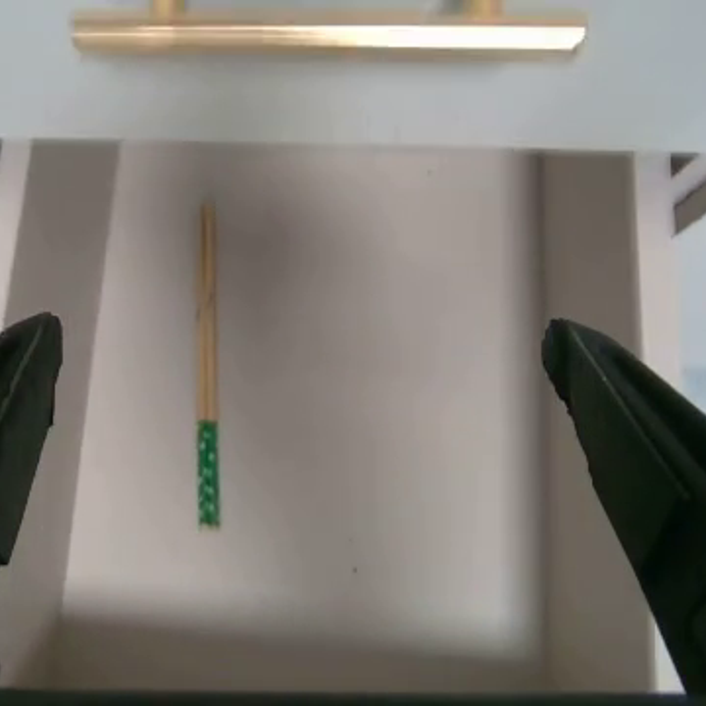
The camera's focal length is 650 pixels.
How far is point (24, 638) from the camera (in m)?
0.39
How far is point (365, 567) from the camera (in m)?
0.43
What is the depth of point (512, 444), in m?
0.43
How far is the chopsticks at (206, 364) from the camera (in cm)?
45.9
